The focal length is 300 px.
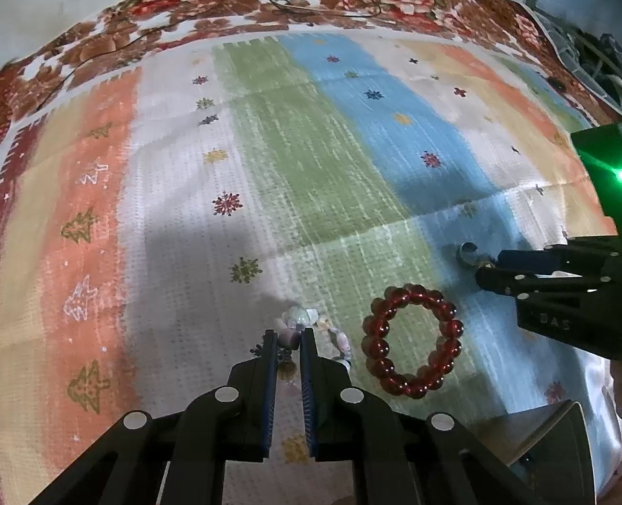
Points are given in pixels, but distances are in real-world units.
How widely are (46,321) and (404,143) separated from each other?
0.358 m

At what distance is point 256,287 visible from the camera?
0.187 m

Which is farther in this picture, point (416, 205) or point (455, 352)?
point (416, 205)

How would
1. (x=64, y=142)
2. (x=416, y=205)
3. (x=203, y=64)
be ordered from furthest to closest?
1. (x=203, y=64)
2. (x=64, y=142)
3. (x=416, y=205)

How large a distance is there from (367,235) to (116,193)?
0.218m

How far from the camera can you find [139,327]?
0.542 feet

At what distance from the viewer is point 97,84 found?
331mm

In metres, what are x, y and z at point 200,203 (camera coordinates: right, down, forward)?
(-0.086, -0.039, 0.217)

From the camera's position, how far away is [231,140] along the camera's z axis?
0.256 meters

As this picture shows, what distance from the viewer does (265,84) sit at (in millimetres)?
312

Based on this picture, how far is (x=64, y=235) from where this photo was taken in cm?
19.4

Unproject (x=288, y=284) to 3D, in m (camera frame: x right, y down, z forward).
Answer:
(-0.014, 0.020, 0.190)

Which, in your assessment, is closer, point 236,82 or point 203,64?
point 236,82

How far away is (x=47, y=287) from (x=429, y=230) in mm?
319

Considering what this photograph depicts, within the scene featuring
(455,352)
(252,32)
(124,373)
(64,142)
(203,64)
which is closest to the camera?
(124,373)

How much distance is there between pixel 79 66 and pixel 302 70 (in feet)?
1.616

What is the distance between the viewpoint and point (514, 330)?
7.14 inches

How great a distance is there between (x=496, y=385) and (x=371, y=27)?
633 millimetres

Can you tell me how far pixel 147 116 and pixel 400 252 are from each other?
308 millimetres

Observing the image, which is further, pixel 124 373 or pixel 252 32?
pixel 252 32

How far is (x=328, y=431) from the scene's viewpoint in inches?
2.58

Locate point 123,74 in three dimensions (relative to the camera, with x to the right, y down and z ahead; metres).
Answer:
(-0.291, -0.294, 0.338)

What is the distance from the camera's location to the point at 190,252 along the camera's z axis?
196 mm
